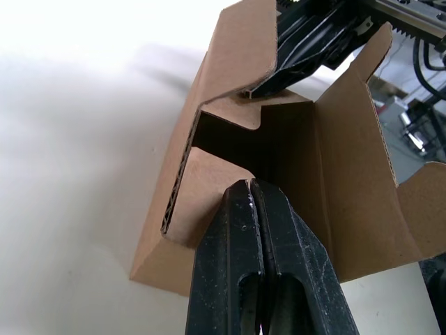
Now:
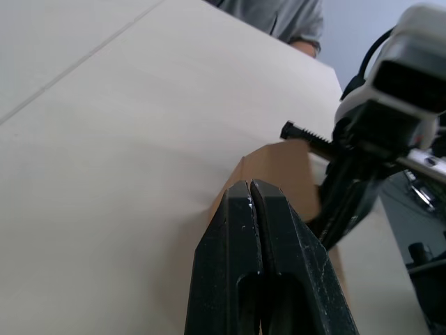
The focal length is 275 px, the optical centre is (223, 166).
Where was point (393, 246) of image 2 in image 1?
hidden
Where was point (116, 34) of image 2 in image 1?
out of view
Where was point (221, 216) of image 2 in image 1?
on the gripper
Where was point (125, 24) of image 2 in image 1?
out of view
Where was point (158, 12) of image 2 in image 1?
out of view
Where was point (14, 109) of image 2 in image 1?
out of view
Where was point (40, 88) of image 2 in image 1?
out of view
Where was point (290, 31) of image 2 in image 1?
out of view
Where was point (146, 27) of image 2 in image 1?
out of view
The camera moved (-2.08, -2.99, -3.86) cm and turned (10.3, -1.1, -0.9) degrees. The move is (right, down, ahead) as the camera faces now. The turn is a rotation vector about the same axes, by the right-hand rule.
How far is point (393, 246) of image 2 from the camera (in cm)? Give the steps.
Match in image 1: hidden, so can't triangulate
Depth: about 28.0 cm
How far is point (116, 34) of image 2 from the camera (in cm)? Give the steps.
Match in image 1: out of view, so can't triangulate
Depth: about 32.6 cm
